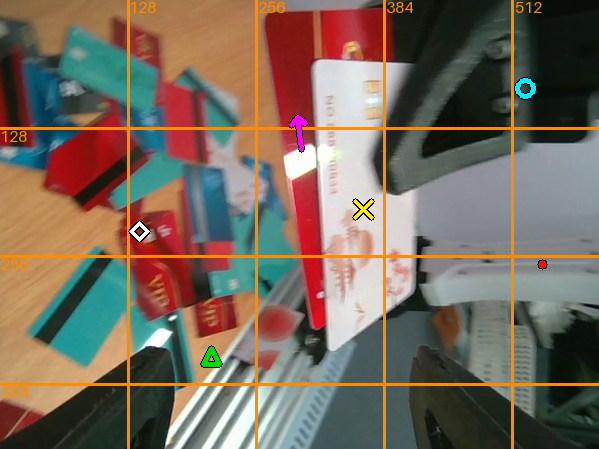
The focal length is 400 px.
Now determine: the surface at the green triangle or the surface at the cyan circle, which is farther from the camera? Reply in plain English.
Probably the surface at the green triangle.
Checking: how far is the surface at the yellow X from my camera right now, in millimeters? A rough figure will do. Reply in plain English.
I'd estimate 123mm.
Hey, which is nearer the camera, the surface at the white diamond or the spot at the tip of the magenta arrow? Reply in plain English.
Looks like the spot at the tip of the magenta arrow.
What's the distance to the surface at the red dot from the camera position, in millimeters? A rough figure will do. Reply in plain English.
389mm.
